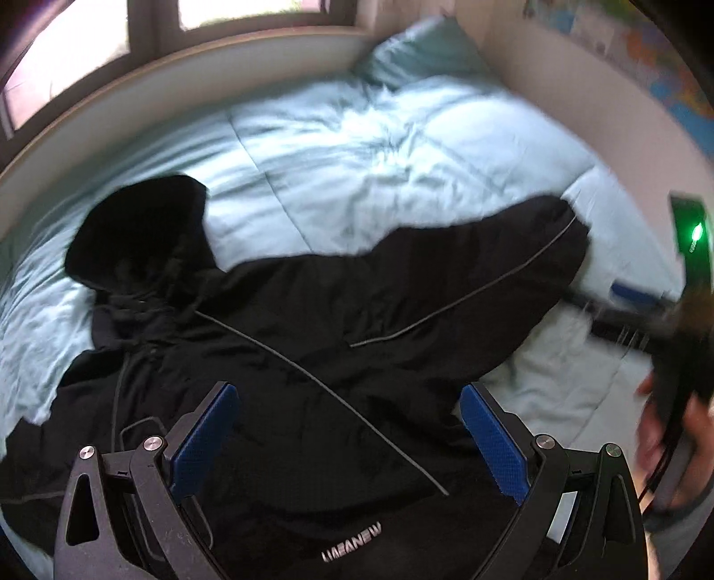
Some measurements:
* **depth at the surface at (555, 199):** 15 inches.
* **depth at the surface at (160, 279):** 12 inches.
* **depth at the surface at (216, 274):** 13 inches.
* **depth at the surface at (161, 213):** 12 inches.
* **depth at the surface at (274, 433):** 10 inches.
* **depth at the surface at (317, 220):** 17 inches.
